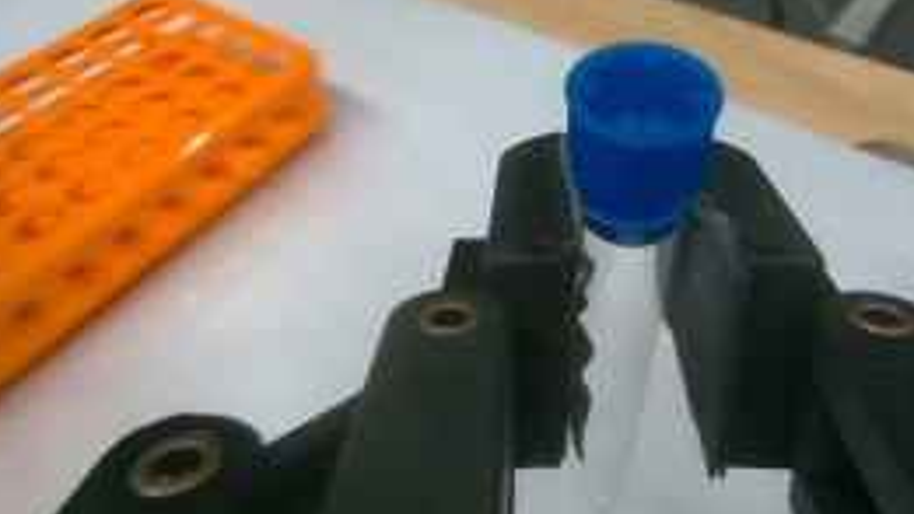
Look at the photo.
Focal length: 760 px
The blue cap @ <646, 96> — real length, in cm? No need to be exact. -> 2 centimeters.
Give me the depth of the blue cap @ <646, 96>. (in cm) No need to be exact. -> 7 centimeters.
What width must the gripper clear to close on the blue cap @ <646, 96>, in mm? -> 13 millimeters.
